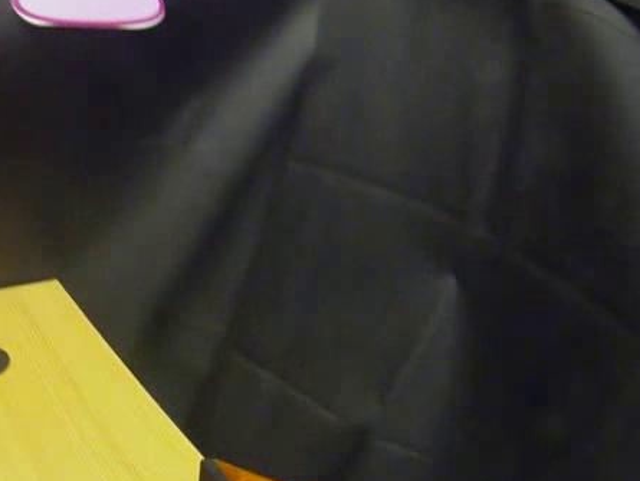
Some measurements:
[request] How far back from the lens is the surface at (x=118, y=249)?
A: 171 millimeters
B: 599 millimeters
C: 395 millimeters
D: 260 millimeters
[reply] B
[request] Depth check: is the surface at (x=42, y=160) in front of the surface at (x=305, y=38) from the camera's point of view?
A: Yes
B: No
[reply] A
[request] Check whether the surface at (x=78, y=366) lies at a greater depth than the surface at (x=204, y=281).
A: No
B: Yes
[reply] A
[request] Need depth of the surface at (x=345, y=480) from the camera.
A: 319 millimeters
B: 659 millimeters
C: 2812 millimeters
D: 1361 millimeters
[reply] B
[request] Please tell me the depth of the surface at (x=419, y=401) as seen from the camera.
A: 324 millimeters
B: 1210 millimeters
C: 626 millimeters
D: 2338 millimeters
[reply] C
[request] Between the surface at (x=419, y=401) and the surface at (x=118, y=249), what's the distance?
A: 52 millimeters
B: 235 millimeters
C: 111 millimeters
D: 501 millimeters
[reply] D
